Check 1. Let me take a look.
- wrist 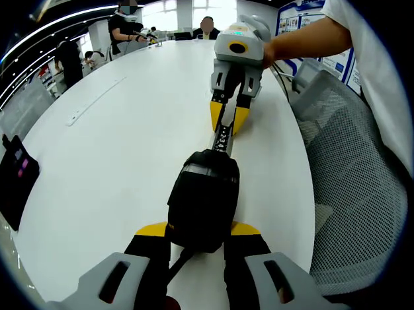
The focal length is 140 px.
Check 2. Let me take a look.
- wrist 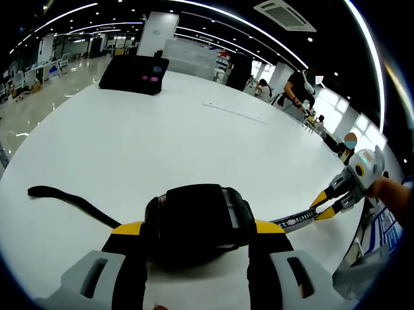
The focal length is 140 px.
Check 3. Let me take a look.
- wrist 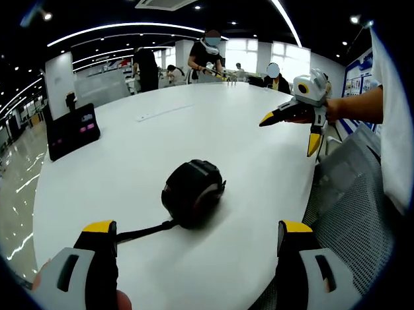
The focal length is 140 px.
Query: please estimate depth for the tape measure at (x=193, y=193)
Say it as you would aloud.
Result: Fifteen centimetres.
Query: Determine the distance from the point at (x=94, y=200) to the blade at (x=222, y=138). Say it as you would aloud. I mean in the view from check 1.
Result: Twenty-two centimetres.
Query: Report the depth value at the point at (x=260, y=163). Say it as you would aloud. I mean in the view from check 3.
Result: Thirty-two centimetres.
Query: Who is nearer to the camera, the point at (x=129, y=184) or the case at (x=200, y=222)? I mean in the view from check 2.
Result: The case at (x=200, y=222).
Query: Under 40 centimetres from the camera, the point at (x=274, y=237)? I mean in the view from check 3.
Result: Yep.
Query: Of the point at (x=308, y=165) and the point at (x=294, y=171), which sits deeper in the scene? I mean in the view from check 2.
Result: The point at (x=308, y=165).
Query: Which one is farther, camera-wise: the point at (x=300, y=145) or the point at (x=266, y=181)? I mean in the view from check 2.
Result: The point at (x=300, y=145).
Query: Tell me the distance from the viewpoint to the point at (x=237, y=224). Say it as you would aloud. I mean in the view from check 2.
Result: Seven centimetres.
